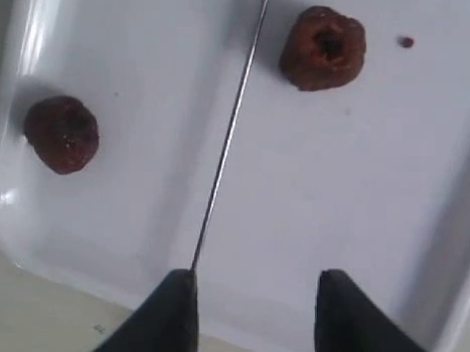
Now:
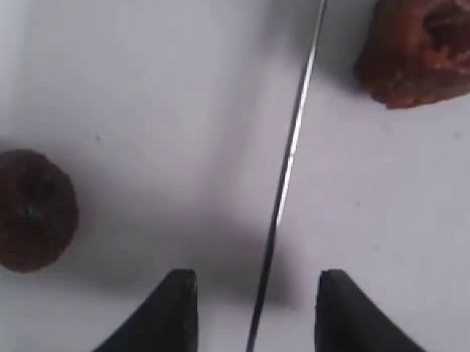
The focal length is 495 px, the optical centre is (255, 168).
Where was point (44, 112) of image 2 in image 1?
[83, 72]
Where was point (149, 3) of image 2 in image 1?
[155, 8]
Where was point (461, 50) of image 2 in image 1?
[336, 57]
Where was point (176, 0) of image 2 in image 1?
[173, 7]
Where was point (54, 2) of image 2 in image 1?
[95, 2]
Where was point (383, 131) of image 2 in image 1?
[299, 104]
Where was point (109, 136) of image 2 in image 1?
[123, 91]
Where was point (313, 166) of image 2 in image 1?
[253, 123]
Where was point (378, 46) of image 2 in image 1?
[287, 50]
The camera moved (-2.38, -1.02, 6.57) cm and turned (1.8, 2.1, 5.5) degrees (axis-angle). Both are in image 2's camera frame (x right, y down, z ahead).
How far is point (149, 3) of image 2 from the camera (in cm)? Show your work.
Match in image 1: (155, 8)
Lens distortion: small
Corrected for the turn = (155, 8) rotated by (-1.8, -2.1, -5.5) degrees = (123, 35)
Disparity in y = 35 - 3 = 32 px
Pixels from centre = 35 - 168 = -133 px
Depth = (focal length * move down - pixels from centre * move ahead) / disparity = (495 * (-1.02) - (-133) * 6.57) / 32 = (-504.9 - (-873.81)) / 32 = 368.91 / 32 = 11.5 cm
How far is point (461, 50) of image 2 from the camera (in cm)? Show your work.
Match in image 1: (336, 57)
Lens distortion: small
Corrected for the turn = (336, 57) rotated by (-1.8, -2.1, -5.5) degrees = (307, 67)
Disparity in x = 307 - 461 = -154 px
Pixels from centre = 307 - 255 = 52 px
Depth = (focal length * move right - pixels from centre * move ahead) / disparity = (495 * (-2.38) - 52 * 6.57) / (-154) = (-1178.1 - 341.64) / (-154) = -1519.74 / (-154) = 9.9 cm
